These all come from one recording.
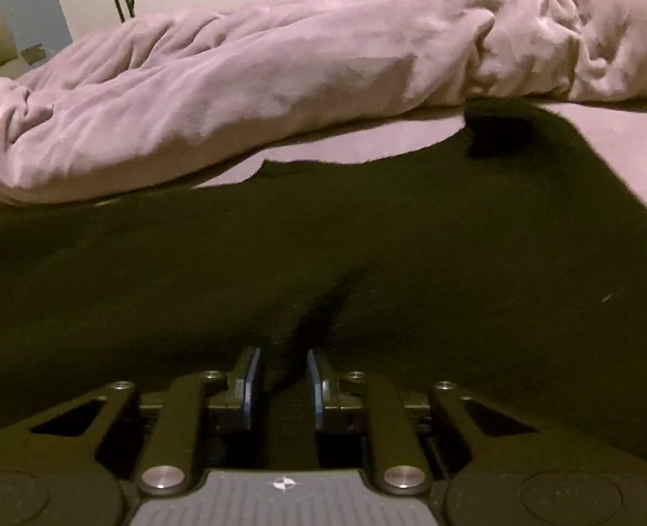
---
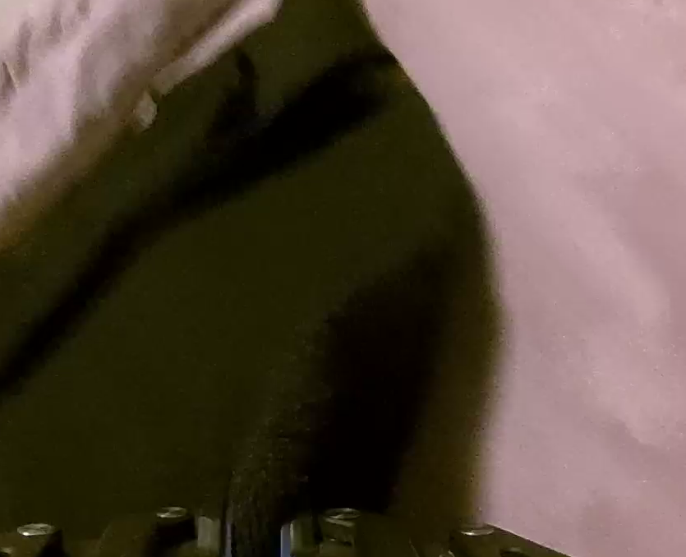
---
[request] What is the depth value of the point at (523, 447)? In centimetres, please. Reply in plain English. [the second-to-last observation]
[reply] I'd estimate 6.2 cm.
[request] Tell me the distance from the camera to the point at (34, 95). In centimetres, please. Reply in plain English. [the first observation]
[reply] It's 46.4 cm away.
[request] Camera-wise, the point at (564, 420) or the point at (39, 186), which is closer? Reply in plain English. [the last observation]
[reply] The closer one is the point at (564, 420).
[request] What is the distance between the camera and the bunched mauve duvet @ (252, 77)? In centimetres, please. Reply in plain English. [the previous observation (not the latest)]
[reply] It's roughly 38.1 cm from the lens.
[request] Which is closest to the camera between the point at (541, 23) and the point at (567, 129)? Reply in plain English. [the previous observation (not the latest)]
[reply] I'd say the point at (567, 129).
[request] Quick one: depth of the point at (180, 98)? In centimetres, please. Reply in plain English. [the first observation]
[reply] I'd say 38.6 cm.
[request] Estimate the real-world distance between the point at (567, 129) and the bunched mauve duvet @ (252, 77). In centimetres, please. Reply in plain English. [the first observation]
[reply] ~30.3 cm
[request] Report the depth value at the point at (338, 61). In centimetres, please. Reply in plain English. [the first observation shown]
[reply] Estimated at 37.4 cm.
